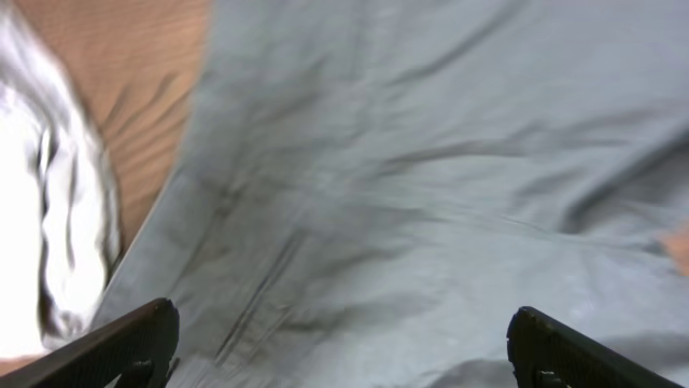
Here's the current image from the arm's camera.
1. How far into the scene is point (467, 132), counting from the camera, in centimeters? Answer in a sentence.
The depth of point (467, 132) is 26.6 cm.
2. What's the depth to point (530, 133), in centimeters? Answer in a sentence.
Looking through the camera, point (530, 133) is about 26.9 cm away.
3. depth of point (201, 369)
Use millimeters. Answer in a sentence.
Point (201, 369) lies at roughly 291 mm from the camera.
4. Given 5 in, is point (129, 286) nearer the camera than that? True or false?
false
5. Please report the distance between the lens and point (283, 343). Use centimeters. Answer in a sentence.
Point (283, 343) is at a depth of 29.2 cm.
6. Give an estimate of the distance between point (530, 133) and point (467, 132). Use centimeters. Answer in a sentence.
The distance of point (530, 133) from point (467, 132) is about 5.0 cm.
